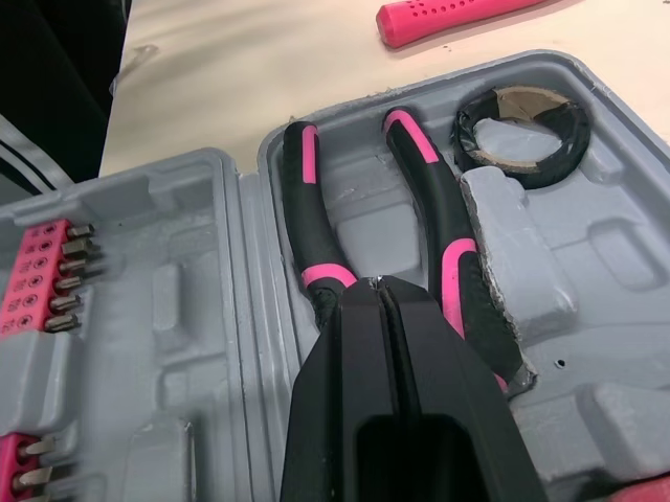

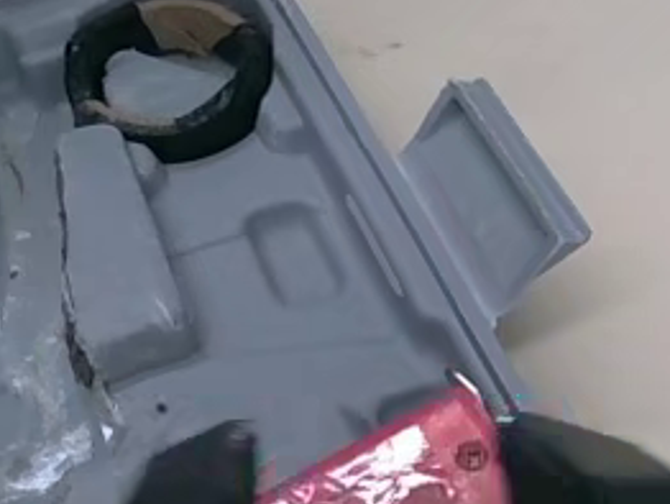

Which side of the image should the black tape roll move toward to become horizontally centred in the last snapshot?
right
